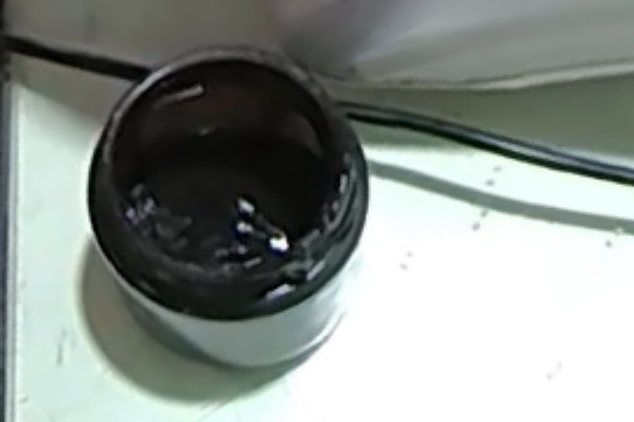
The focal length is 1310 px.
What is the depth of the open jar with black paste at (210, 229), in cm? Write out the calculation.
Opposite edges: (228, 50), (228, 366)
True size ≈ 8.1 cm
Size in pixels = 366 - 50 = 316 px
Distance = focal length · true size / size in pixels = 1310 · 8.1 / 316 = 33.6 cm
